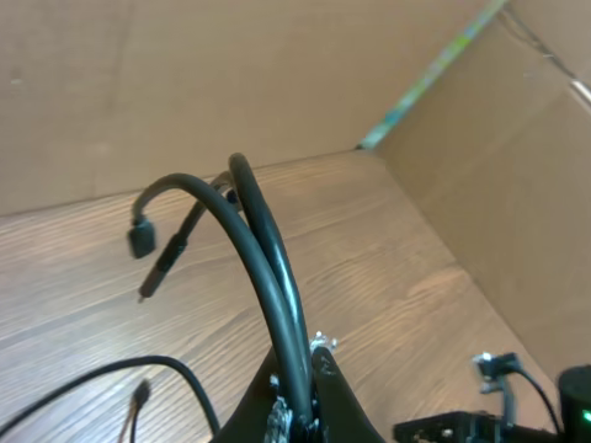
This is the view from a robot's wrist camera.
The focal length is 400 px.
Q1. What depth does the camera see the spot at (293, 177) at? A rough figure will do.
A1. The spot at (293, 177) sits about 0.87 meters away.

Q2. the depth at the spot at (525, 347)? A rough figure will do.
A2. It's about 0.92 meters away.

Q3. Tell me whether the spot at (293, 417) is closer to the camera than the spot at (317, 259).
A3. Yes

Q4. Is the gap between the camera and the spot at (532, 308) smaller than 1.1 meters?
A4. Yes

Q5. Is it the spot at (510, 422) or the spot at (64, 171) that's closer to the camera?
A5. Looks like the spot at (510, 422).

